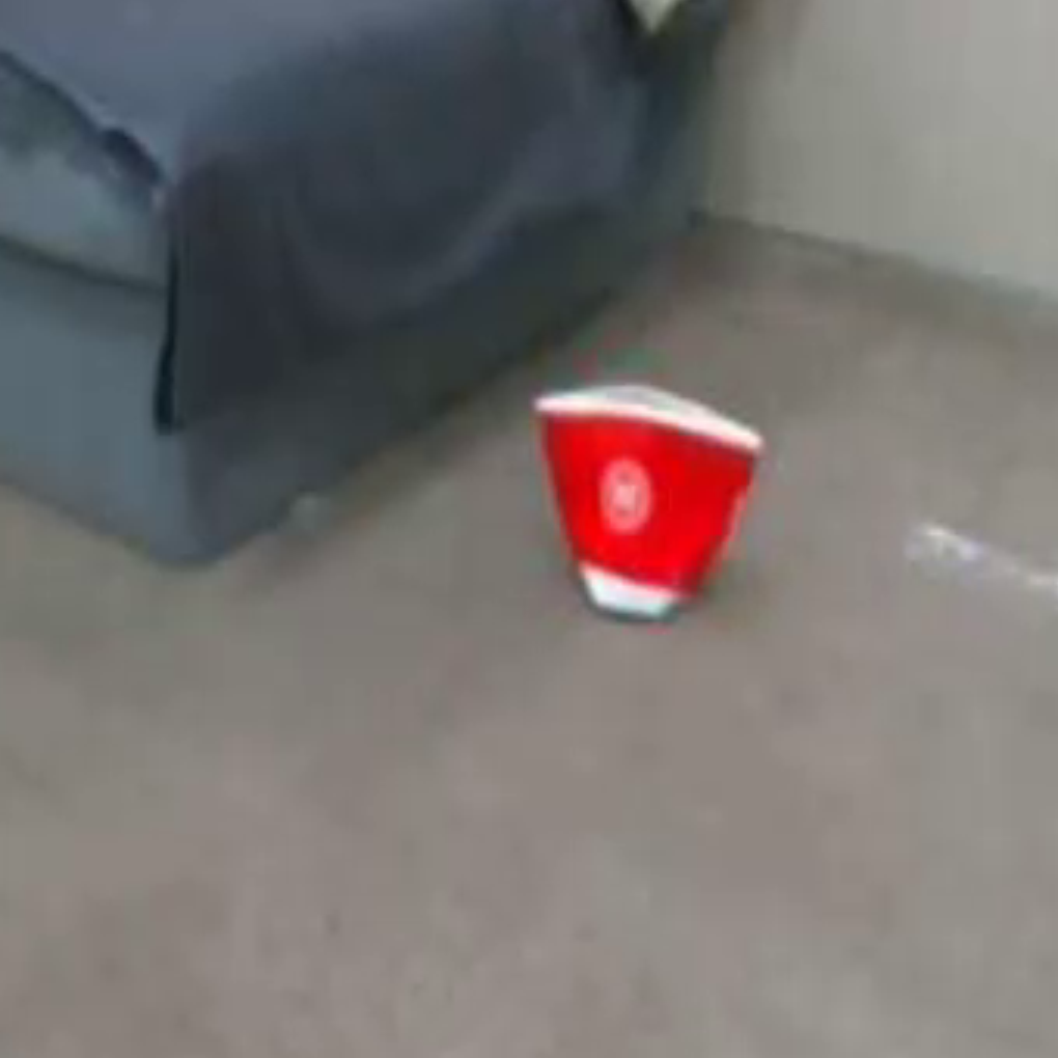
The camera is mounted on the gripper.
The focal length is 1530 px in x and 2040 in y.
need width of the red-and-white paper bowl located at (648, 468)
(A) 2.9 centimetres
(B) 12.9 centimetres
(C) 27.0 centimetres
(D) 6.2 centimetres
B
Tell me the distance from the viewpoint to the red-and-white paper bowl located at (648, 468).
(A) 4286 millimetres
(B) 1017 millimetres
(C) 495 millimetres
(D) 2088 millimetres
B
